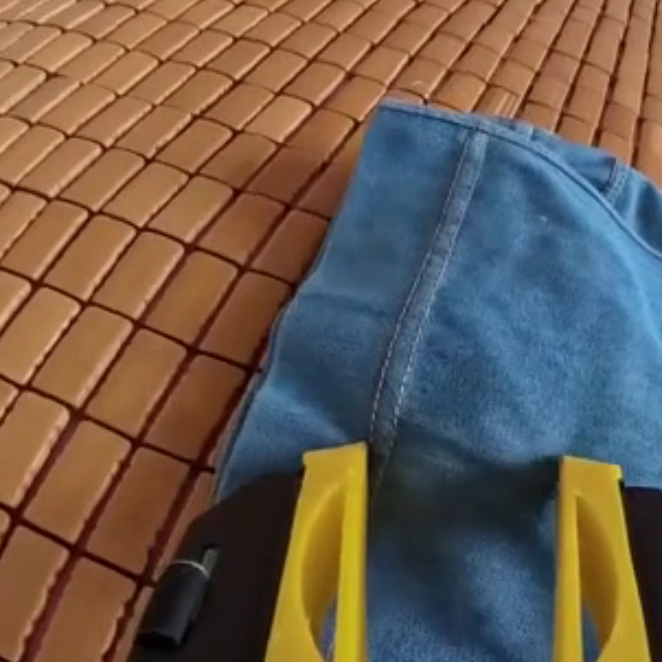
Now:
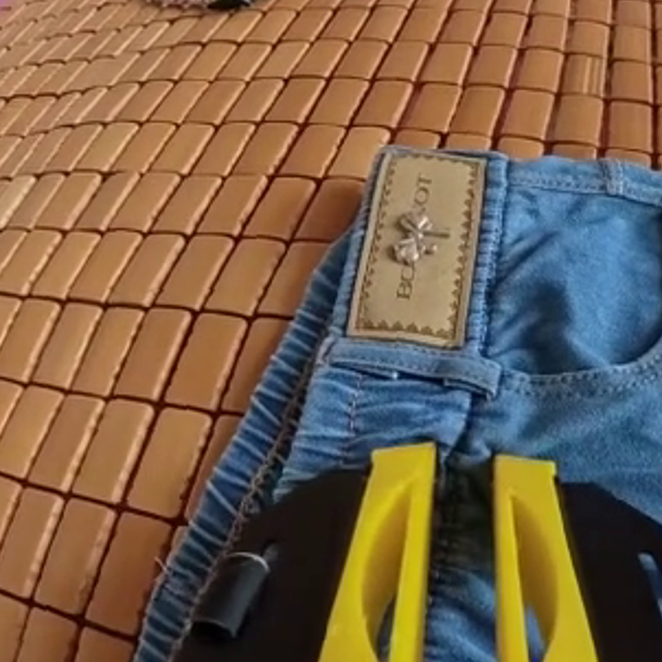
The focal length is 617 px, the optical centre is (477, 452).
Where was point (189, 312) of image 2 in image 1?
[86, 211]
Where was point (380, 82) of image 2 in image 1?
[317, 63]
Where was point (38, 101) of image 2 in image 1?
out of view
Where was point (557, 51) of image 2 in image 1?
[482, 81]
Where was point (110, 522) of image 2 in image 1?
out of view
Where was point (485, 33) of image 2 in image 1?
[423, 49]
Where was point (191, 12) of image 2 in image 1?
out of view
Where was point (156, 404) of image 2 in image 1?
[35, 284]
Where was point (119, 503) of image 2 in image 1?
out of view
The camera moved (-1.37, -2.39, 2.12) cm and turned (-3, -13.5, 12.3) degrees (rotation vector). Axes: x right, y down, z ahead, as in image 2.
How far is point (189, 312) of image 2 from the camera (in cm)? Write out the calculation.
Same point in image 1: (86, 211)
Lens distortion: too large to triangulate
Depth ≈ 20.3 cm
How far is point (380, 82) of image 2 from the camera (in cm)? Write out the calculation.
Same point in image 1: (317, 63)
Lens distortion: too large to triangulate
Depth ≈ 26.0 cm
